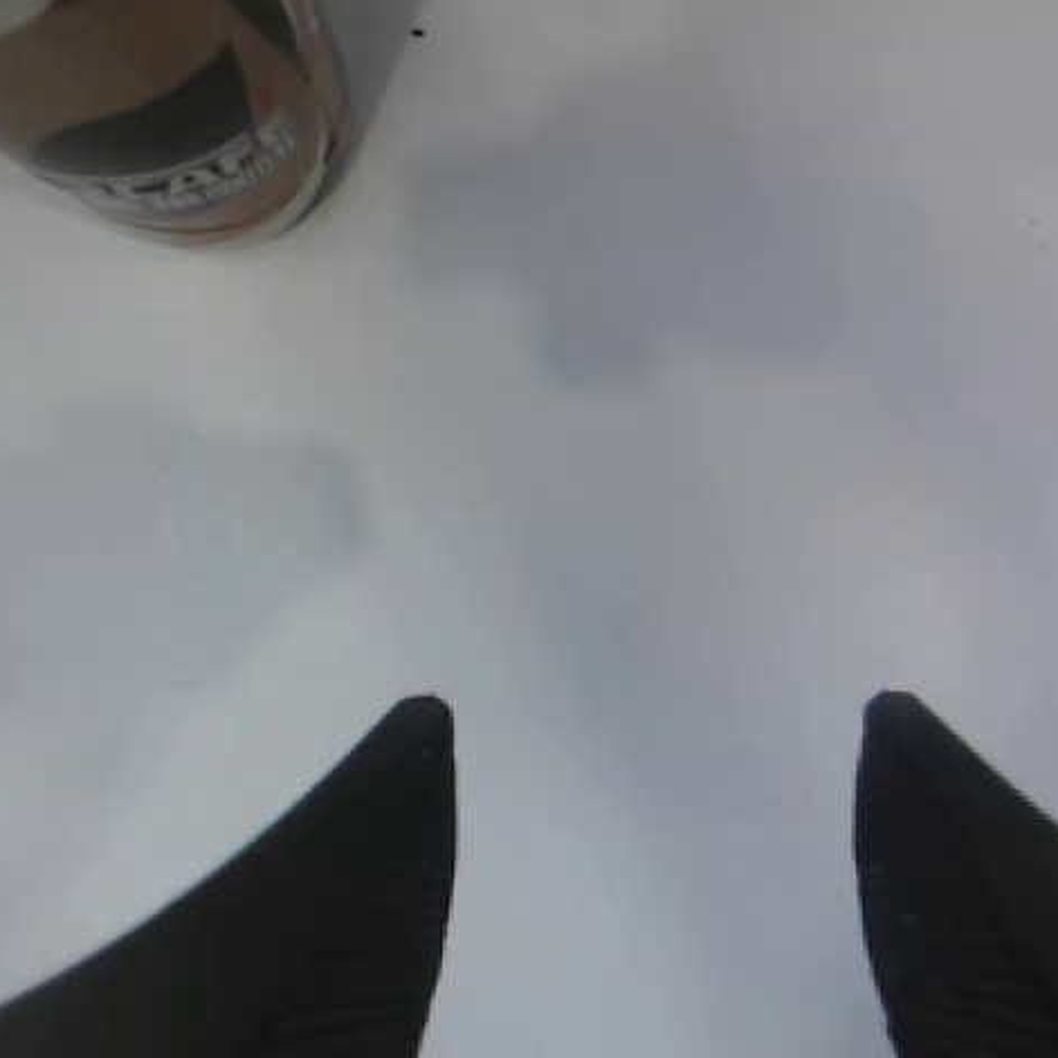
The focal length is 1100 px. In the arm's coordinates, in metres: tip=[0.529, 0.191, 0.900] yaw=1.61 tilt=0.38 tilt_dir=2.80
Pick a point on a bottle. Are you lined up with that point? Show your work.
Bottle: pixel (176, 102)
Going straight down, the gripper lands at: (569, 616)
Offset right in the picture ≈ -0.060 m
Offset up in the picture ≈ 0.081 m
Picture right, in the arm's axes = (cos(yaw), sin(yaw)) = (cos(1.61), sin(1.61)) = (-0.039, 0.999)
Picture up, in the arm's axes = (-sin(yaw), cos(yaw)) = (-0.999, -0.039)
Move = offset right · picture right + offset up · picture up = -0.060 · (-0.039, 0.999) + 0.081 · (-0.999, -0.039) = (-0.079, -0.063) m
New position = tip + move = (0.529, 0.191) + (-0.079, -0.063) = (0.450, 0.128) m
Length of the move = √((-0.079)² + (-0.063)²) = 0.101 m
Lined up (within 0.02 m)? 0.101 ≥ 0.02, so no
